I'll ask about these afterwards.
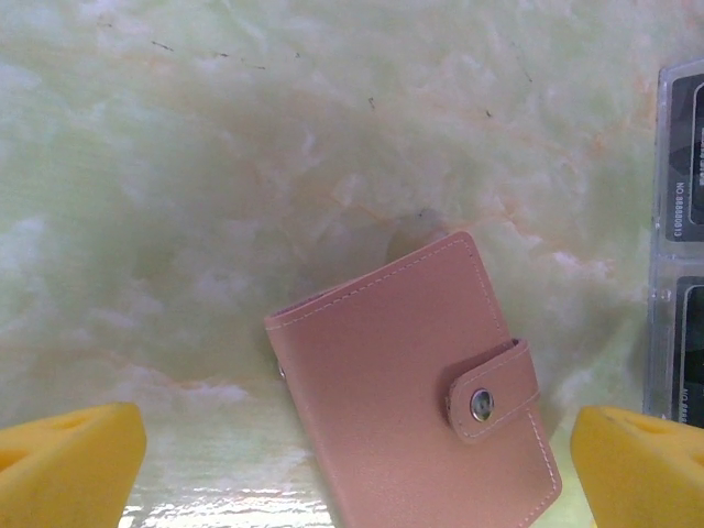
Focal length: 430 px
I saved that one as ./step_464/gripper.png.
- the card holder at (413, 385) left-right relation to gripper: right
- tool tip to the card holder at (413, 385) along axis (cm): 2.8
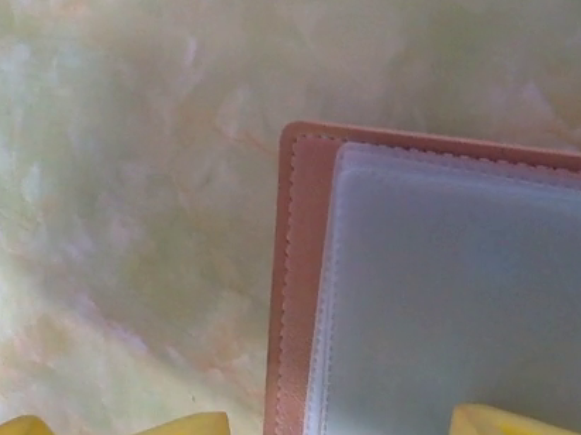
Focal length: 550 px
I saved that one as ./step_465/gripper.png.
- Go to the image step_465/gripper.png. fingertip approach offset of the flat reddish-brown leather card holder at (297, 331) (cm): 2.9
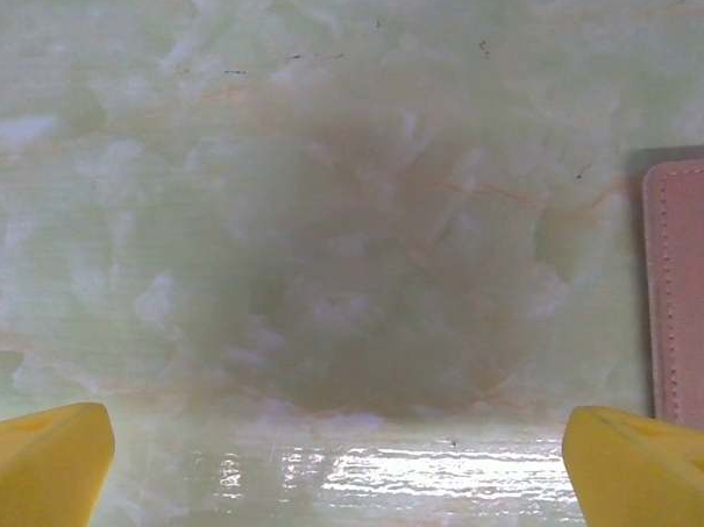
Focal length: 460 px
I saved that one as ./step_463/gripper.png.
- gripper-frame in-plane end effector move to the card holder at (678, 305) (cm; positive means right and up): (9.2, 0.2)
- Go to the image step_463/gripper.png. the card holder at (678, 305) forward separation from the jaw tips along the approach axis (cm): 3.3
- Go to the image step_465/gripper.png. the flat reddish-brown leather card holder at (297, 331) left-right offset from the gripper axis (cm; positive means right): -0.9
